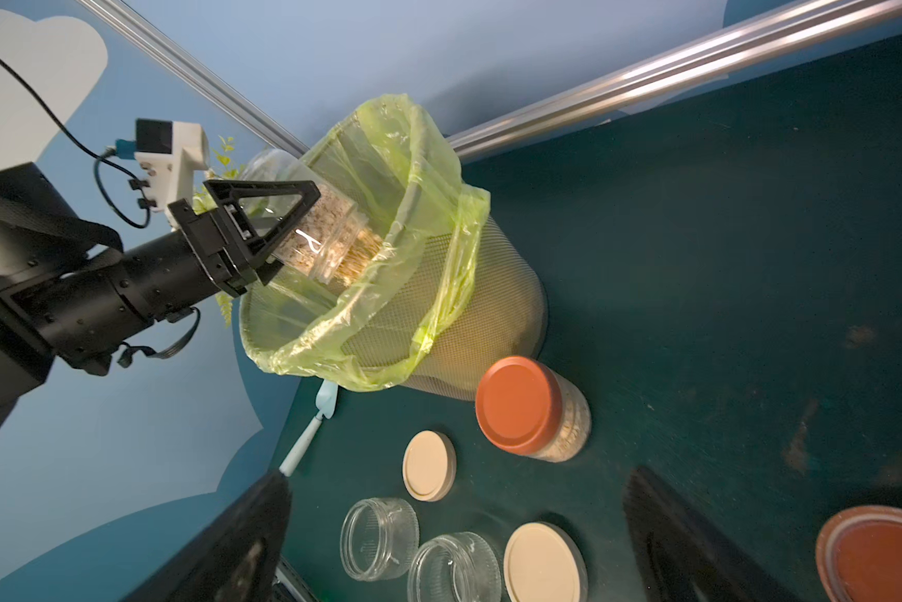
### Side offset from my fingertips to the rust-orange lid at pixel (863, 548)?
28.7 centimetres to the right

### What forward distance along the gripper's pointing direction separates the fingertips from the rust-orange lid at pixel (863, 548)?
8.3 centimetres

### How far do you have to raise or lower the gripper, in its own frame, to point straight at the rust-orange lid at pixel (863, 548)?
16.8 centimetres down

